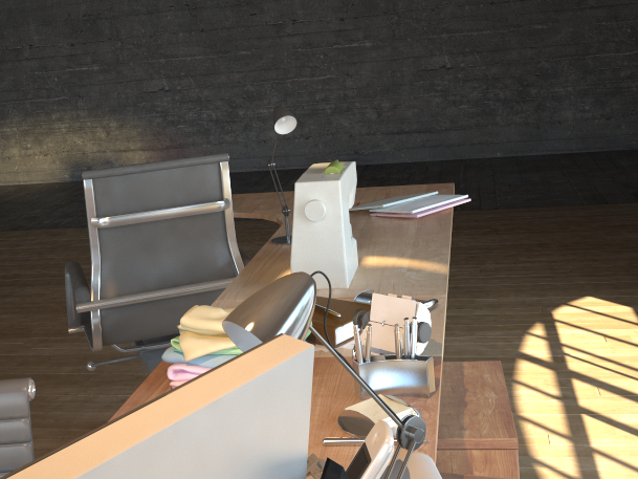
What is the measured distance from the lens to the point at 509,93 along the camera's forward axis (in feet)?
30.5

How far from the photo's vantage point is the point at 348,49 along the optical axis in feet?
30.9

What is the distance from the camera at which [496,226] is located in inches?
239

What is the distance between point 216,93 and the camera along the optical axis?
9747 mm

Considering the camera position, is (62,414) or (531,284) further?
(531,284)

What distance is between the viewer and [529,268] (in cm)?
505

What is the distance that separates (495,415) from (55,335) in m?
3.06

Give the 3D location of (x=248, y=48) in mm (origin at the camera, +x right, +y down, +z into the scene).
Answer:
(-734, -2003, 9577)

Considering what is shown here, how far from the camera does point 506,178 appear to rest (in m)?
8.20

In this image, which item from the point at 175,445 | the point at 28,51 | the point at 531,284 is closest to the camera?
the point at 175,445

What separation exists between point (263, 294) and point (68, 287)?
2330 mm

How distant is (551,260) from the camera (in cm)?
518

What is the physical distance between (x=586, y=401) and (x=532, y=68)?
6371mm

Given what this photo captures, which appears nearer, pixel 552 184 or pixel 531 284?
pixel 531 284

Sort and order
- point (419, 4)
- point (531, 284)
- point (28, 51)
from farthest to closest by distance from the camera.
point (28, 51) → point (419, 4) → point (531, 284)

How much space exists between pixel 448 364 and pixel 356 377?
1345 mm

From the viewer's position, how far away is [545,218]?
619cm

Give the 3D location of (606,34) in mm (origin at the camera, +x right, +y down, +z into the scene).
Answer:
(2783, -1994, 9013)

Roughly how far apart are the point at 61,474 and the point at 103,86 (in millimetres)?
9820

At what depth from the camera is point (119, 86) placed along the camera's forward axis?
32.5ft

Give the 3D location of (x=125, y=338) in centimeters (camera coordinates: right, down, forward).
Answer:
(-57, 29, 275)

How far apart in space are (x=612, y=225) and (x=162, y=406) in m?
5.58

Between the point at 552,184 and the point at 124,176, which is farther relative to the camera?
the point at 552,184
